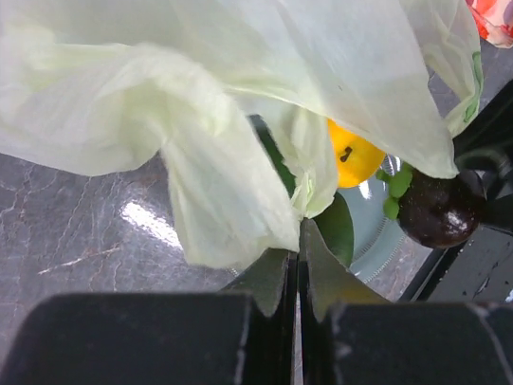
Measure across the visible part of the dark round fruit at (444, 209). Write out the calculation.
True size ≈ 5.6 cm
Edges: (400, 208), (483, 210)
Size in pixels = √((483 - 400)² + (210 - 208)²) = 83 px
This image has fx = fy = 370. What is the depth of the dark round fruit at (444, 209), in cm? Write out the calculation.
Depth = focal length · true size / size in pixels = 370 · 5.6 / 83 = 25.0 cm
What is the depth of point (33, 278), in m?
0.303
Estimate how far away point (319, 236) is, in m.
0.127
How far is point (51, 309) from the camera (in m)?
0.033
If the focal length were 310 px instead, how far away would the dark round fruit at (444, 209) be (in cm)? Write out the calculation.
Depth = focal length · true size / size in pixels = 310 · 5.6 / 83 = 20.9 cm
